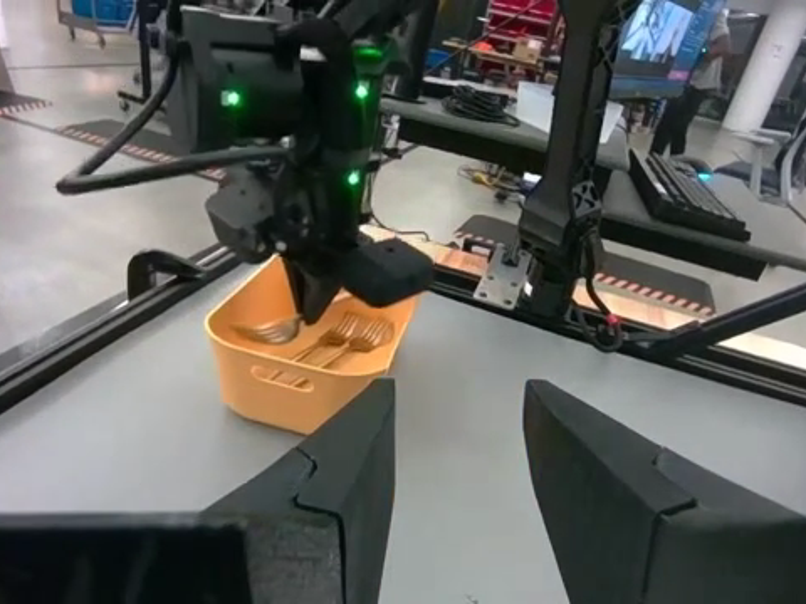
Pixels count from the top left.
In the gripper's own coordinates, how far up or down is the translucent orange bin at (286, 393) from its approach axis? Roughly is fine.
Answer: 13 cm down
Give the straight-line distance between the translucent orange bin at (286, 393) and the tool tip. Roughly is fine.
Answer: 29 cm
